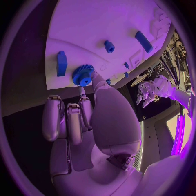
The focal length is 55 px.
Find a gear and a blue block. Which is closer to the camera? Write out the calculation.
Gear: at (83, 75), depth ≈ 11.8 cm
Blue block: at (61, 63), depth ≈ 5.7 cm
Depths: 5.7 < 11.8
Closer to the camera: blue block
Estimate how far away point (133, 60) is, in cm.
16.3
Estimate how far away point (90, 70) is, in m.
0.120
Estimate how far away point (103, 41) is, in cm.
6.9
